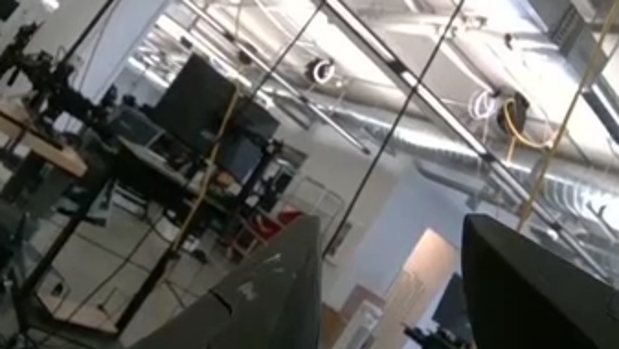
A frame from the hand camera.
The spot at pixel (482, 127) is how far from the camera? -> 493 cm.
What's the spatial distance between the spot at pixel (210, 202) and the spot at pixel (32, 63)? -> 102 cm.
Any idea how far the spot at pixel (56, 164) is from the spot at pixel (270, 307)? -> 254 cm.
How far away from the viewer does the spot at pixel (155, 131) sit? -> 265 cm.
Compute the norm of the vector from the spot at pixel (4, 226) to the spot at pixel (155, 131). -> 76 cm.
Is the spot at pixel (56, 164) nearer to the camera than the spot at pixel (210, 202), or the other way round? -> The spot at pixel (56, 164).
